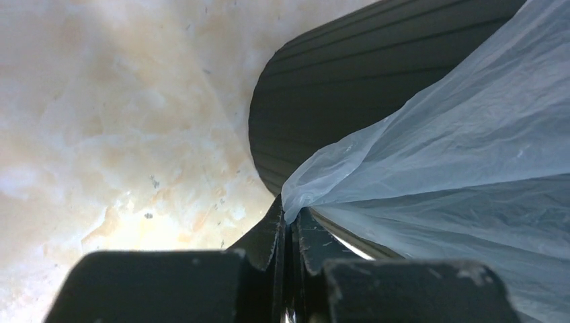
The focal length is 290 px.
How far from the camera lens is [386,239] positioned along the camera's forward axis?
0.478 ft

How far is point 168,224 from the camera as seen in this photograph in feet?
0.728

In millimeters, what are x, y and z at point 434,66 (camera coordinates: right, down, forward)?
(68, -45, 135)

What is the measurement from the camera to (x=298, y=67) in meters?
0.206

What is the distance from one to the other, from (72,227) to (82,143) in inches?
2.15

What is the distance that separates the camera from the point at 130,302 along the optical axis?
3.1 centimetres

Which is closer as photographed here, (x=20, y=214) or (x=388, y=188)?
(x=388, y=188)

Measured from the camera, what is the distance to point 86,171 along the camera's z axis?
0.605 feet

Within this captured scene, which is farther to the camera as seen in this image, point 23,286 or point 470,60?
point 23,286

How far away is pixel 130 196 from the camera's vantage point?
0.664ft

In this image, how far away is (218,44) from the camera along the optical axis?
223mm

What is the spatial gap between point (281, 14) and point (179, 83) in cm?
11.1

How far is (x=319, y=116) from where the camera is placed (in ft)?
0.590

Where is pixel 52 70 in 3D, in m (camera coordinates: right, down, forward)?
(-0.138, -0.053, 0.166)

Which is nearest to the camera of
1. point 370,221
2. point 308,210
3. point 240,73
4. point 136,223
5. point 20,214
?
point 308,210

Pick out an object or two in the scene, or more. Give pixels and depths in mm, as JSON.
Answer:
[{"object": "bag", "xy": [436, 148], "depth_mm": 136}, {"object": "ribbed bin wall", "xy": [322, 101], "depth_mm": 179}]

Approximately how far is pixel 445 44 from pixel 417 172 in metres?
0.061

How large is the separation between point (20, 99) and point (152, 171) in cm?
8.2
